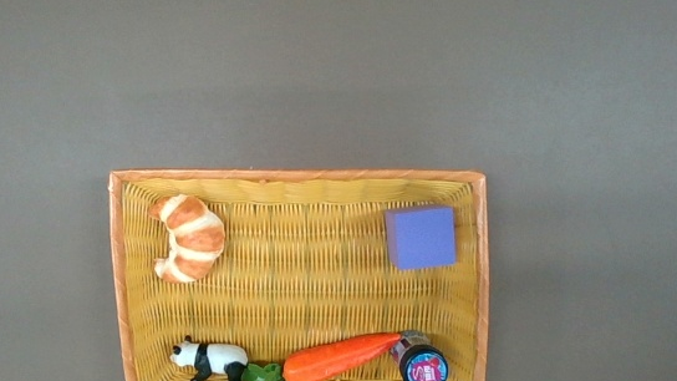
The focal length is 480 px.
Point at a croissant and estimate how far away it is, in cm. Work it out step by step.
Position in the image: (196, 229)
Endpoints: (183, 194), (192, 281)
Size in the image = √((192 - 183)² + (281 - 194)²) = 87 px
Real size ≈ 9.6 cm
Distance from the camera = focal length × real size / size in the image = 480 × 9.6 / 87 = 53.0 cm
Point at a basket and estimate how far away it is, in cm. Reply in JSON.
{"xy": [304, 275], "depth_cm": 57.4}
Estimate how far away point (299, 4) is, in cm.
53.8
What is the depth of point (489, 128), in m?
0.55
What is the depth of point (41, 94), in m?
0.56
